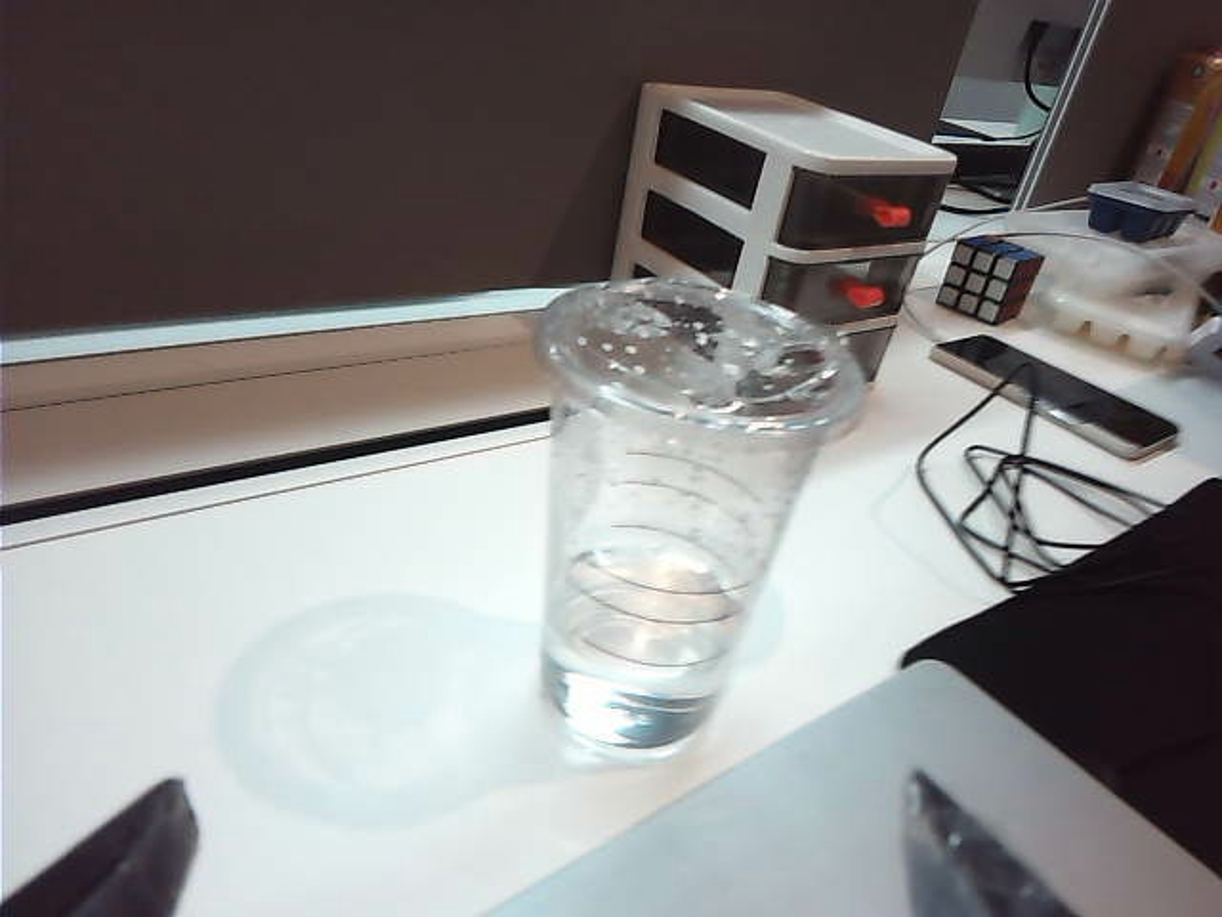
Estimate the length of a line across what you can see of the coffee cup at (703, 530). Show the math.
Actual span ≈ 14.7 cm
Opposite edges: (699, 282), (706, 716)
Span in the image = √((706 − 699)² + (716 − 282)²) = 434 px
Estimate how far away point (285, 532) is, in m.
0.368
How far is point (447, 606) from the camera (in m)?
0.346
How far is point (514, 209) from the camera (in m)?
0.553
